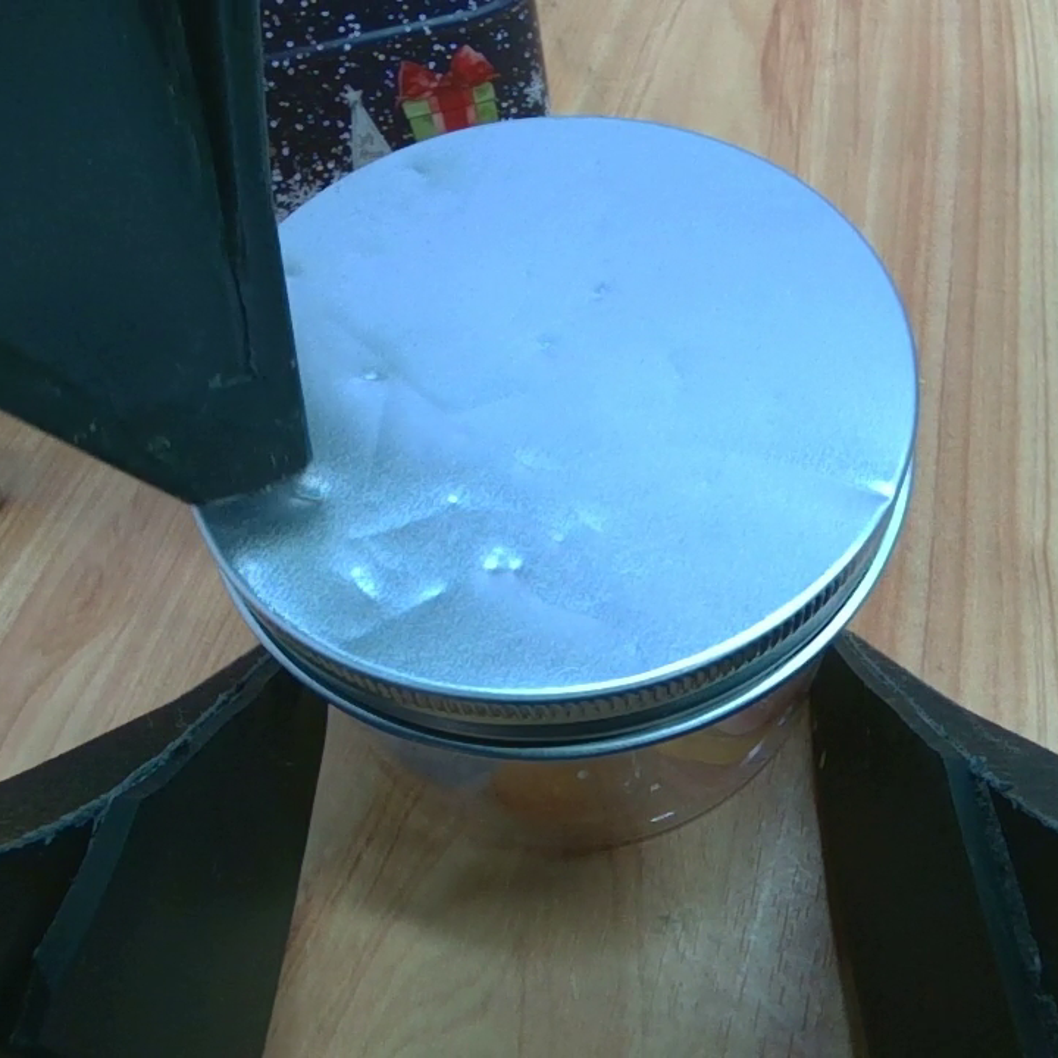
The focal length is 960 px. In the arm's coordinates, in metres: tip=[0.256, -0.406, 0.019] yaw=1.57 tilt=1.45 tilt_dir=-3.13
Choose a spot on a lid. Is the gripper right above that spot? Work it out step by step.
Lid: pixel (572, 541)
Spot straight below the gripper: (571, 659)
Gap right in the picture ≈ 0.008 m
Gap up in the picture ≈ -0.015 m (measured in the arm's xy plane; from this camera angle, the point appears above the landing spot)
Picture right, in the arm's axes = (cos(yaw), sin(yaw)) = (cos(1.57), sin(1.57)) = (0.001, 1.000)
Picture up, in the arm's axes = (-sin(yaw), cos(yaw)) = (-1.000, 0.001)
Move = gap right * picture right + gap up * picture up = 0.008 * (0.001, 1.000) + (-0.015) * (-1.000, 0.001) = (0.015, 0.008) m
Goal = tip + move = (0.256, -0.406) + (0.015, 0.008) = (0.271, -0.398) m
Distance to move = sqrt(0.015^2 + 0.008^2) = 0.017 m
Lined up (within 0.02 m)? 0.017 < 0.02, so yes
